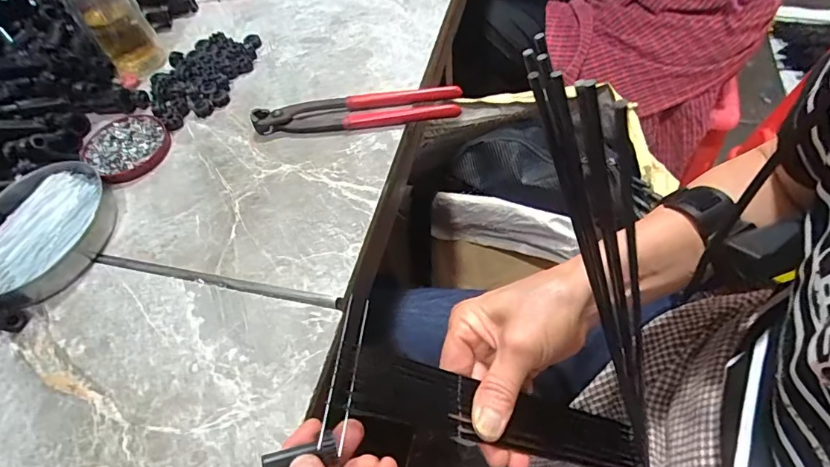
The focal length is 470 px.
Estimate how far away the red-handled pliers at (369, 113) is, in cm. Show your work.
Edges: (250, 120), (460, 96)
Real span across the view ≈ 21.0 cm
Apparent span = √((460 - 250)² + (120 - 96)²) = 211 px
Depth = focal length · real span / apparent span = 470 · 21.0 / 211 = 46.8 cm
